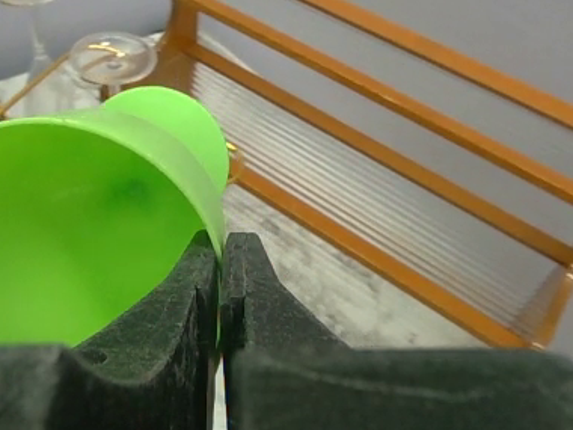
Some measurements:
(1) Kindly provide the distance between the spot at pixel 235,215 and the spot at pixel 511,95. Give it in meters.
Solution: Roughly 0.369 meters in a straight line.
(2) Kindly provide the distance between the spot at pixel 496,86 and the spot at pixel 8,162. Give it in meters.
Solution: Roughly 0.443 meters in a straight line.
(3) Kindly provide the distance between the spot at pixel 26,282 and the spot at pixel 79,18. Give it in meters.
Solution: Roughly 0.854 meters in a straight line.
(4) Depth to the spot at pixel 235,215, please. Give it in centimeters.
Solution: Depth: 74.9 centimeters.
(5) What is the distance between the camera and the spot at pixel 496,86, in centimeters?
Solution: Around 50.2 centimeters.
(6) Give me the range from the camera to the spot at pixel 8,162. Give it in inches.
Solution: Maybe 5.8 inches.
